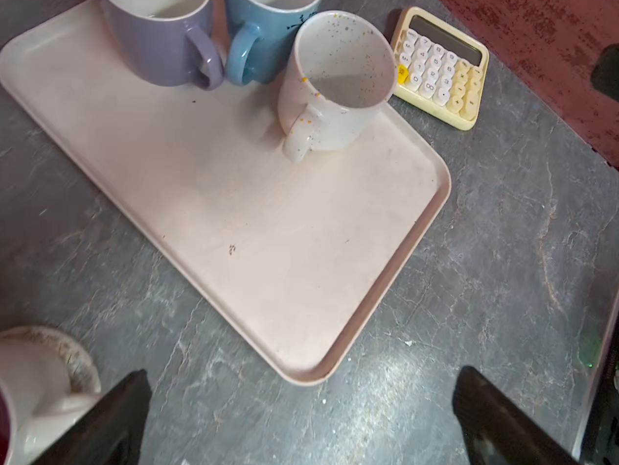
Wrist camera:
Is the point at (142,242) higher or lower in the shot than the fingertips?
In the shot, the point at (142,242) appears higher than the fingertips.
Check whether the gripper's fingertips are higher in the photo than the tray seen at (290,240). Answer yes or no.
No.
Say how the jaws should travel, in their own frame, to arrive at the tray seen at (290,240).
The gripper should go 7 millimetres to the left, 84 millimetres down and 198 millimetres forward.
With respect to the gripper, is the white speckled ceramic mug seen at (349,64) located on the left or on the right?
Right, I think.
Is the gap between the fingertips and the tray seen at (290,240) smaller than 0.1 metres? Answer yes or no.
no
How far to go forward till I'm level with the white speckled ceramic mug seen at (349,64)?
It's 281 millimetres.
